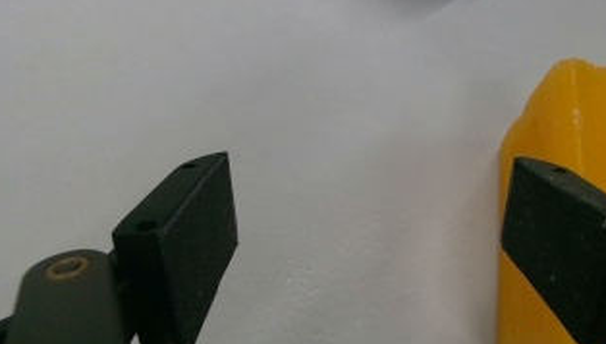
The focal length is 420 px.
**Question:** Estimate the distance between the camera and the point at (269, 145). Give it in mm.
**Answer:** Seen from the camera, the point at (269, 145) lies at a depth of 215 mm.

**Question:** Estimate the distance between the camera and the point at (145, 118). Give it in mm.
**Answer:** Seen from the camera, the point at (145, 118) lies at a depth of 227 mm.

**Question:** Estimate the distance between the camera and the point at (16, 39). Give it in mm.
**Answer:** Seen from the camera, the point at (16, 39) lies at a depth of 256 mm.

